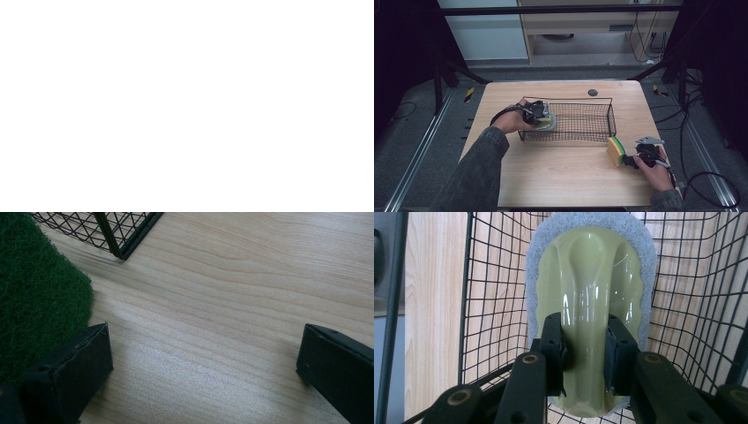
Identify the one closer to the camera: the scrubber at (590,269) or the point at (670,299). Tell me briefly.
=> Looks like the scrubber at (590,269).
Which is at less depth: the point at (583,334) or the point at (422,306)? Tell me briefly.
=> Looks like the point at (583,334).
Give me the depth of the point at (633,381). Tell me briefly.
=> Looks like 3.0 inches.
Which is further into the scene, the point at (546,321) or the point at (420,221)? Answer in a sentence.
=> I think the point at (420,221).
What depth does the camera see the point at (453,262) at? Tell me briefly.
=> About 9.3 inches from the camera.
